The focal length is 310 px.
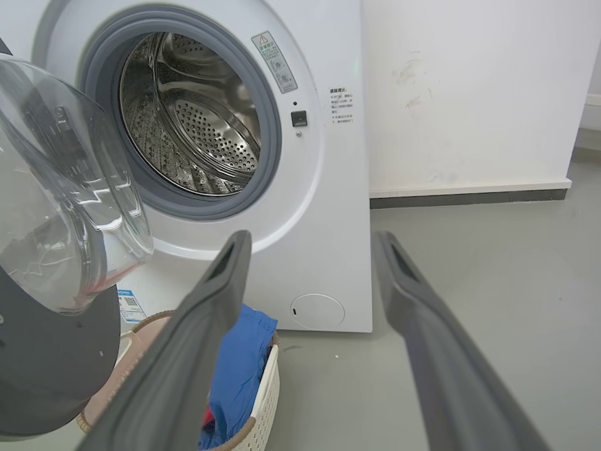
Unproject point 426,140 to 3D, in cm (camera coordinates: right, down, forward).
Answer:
(40.9, -27.7, 100.1)

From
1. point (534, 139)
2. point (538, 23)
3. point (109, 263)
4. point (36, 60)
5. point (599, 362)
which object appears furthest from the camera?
point (534, 139)

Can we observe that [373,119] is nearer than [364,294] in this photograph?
No

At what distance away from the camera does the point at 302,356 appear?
0.670m

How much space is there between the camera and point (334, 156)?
0.460 m

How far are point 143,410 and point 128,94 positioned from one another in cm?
71.7

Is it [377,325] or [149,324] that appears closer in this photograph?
[149,324]

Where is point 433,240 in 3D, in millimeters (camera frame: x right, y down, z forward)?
(407, 45, 946)

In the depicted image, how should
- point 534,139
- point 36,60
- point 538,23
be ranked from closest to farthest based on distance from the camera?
point 36,60 < point 538,23 < point 534,139

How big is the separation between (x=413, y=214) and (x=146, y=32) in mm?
929

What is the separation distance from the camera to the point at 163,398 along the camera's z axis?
0.198 feet

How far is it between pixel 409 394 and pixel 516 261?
0.503 meters

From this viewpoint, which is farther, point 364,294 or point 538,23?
point 538,23

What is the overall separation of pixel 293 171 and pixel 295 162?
0.051 feet

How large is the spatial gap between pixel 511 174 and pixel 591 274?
401 mm

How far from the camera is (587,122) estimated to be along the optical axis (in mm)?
1291

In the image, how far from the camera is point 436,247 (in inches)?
36.15

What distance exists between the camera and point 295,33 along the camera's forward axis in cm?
38.5

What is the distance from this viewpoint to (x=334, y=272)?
1.906 feet

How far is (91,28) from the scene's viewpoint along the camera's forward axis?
1.450 ft

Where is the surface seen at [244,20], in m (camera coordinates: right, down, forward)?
(-0.074, -0.270, 0.402)

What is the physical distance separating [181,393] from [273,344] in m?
0.484

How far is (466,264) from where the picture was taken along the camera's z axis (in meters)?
0.837
